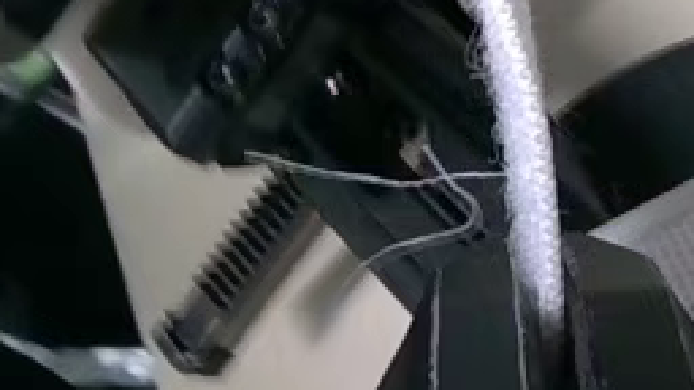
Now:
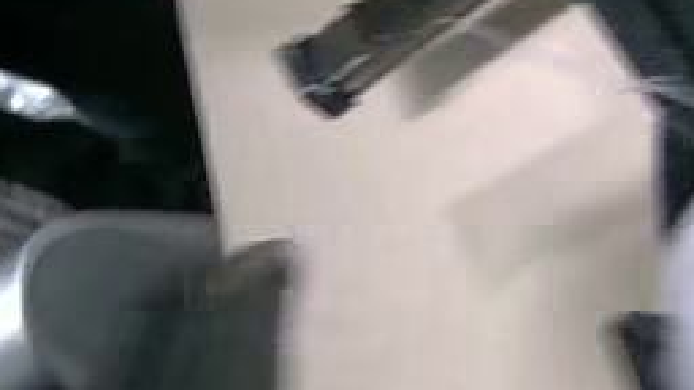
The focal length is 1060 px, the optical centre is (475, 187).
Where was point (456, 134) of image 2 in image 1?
[350, 352]
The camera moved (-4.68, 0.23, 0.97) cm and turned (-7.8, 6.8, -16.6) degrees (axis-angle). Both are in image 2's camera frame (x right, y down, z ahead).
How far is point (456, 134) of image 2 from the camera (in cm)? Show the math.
Match in image 1: (350, 352)
Lens distortion: small
With the camera's turn undone = (350, 352) rotated by (7.8, -6.8, 16.6) degrees = (201, 149)
Disparity in x = 201 - 456 = -255 px
Pixels from centre = 201 - 475 = -274 px
Depth = (focal length * move right - pixels from centre * move ahead) / disparity = (1060 * (-4.68) - (-274) * 0.97) / (-255) = (-4960.8 - (-265.78)) / (-255) = -4695.02 / (-255) = 18.4 cm
